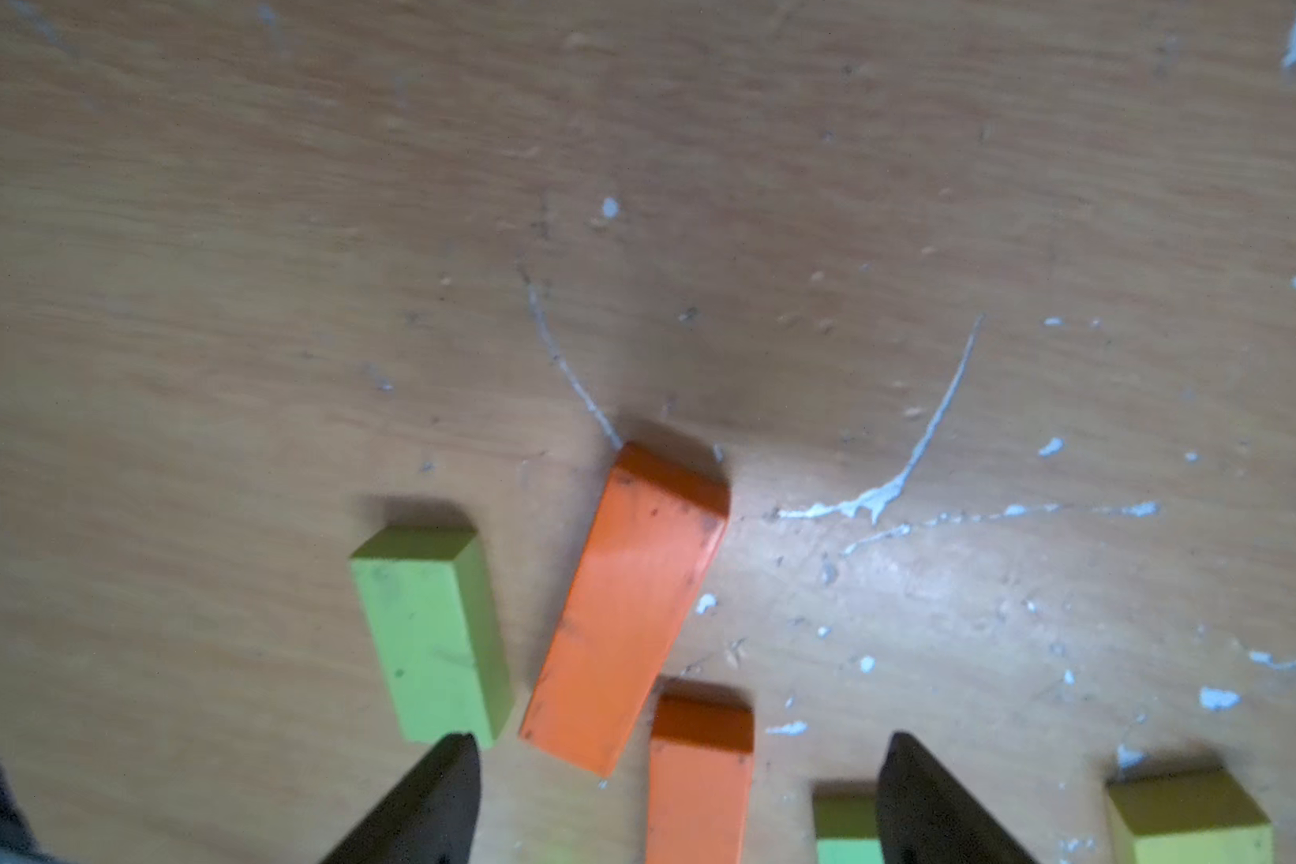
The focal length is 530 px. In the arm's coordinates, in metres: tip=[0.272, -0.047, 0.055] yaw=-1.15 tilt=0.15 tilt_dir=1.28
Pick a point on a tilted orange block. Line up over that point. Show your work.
Tilted orange block: at (630, 607)
Spot straight below the gripper: (681, 624)
Error right in the picture ≈ -0.013 m
Error up in the picture ≈ 0.003 m
Picture right, in the arm's axes = (cos(yaw), sin(yaw)) = (cos(-1.15), sin(-1.15)) = (0.408, -0.913)
Picture up, in the arm's axes = (-sin(yaw), cos(yaw)) = (0.913, 0.408)
Move = error right · picture right + error up · picture up = -0.013 · (0.408, -0.913) + 0.003 · (0.913, 0.408) = (-0.003, 0.013) m
Target = tip + move = (0.272, -0.047) + (-0.003, 0.013) = (0.269, -0.034) m
Distance to move = √((-0.003)² + 0.013²) = 0.013 m
Already lined up (within 0.02 m)? 0.013 < 0.02, so yes
